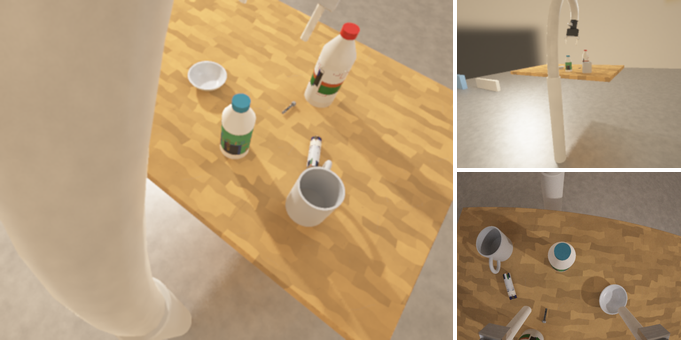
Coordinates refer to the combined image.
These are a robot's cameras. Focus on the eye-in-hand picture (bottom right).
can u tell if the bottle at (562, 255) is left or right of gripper It's left for the bottle at (562, 255).
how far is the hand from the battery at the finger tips About 24.8 centimetres.
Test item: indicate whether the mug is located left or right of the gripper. For the mug, it's left.
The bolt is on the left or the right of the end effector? Left, I think.
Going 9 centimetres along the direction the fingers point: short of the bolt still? Yes.
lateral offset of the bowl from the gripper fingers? Maybe 10.8 centimetres to the right.
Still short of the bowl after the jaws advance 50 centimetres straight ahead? No.
